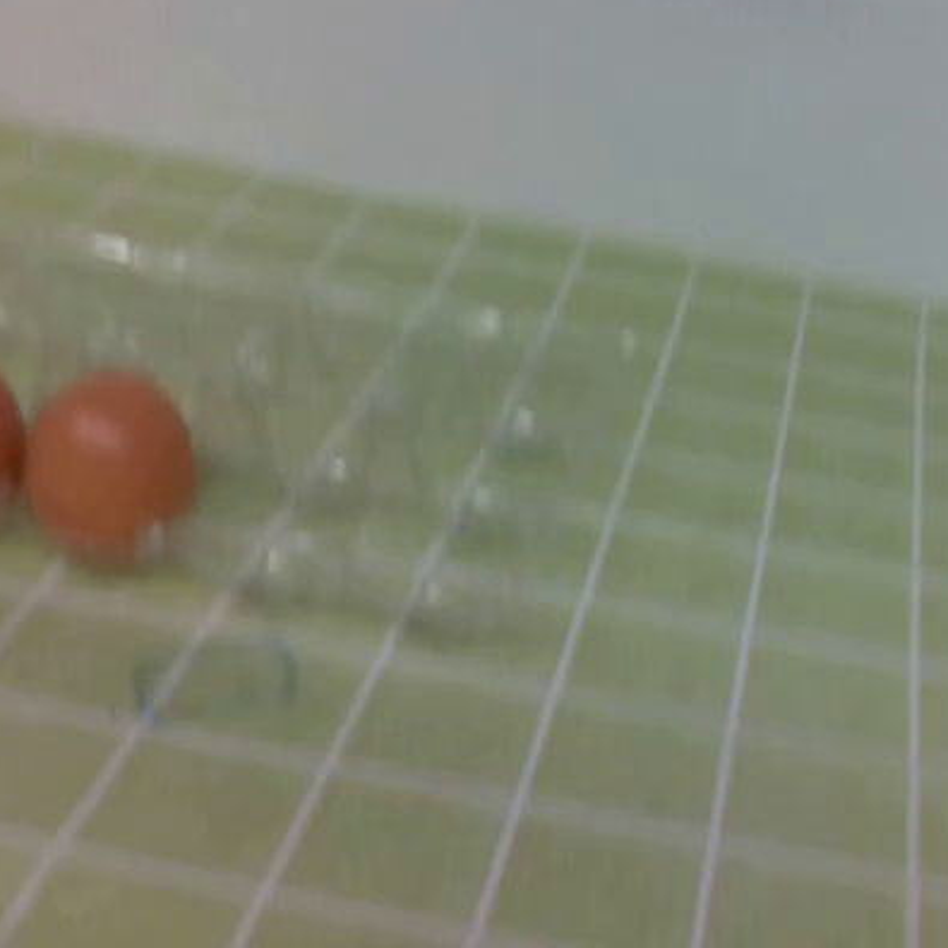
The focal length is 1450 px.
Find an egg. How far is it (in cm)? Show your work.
Pixel: (109, 445)
Opposite edges: (55, 537), (165, 395)
Span in pixels = sqrt((165 - 55)^2 + (537 - 395)^2) = 180 px
True span: about 4.8 cm
Distance from the camera = focal length * true span / span in pixels = 1450 * 4.8 / 180 = 38.7 cm
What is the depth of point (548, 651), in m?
0.407
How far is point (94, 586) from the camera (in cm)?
40.6
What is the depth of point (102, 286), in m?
0.539
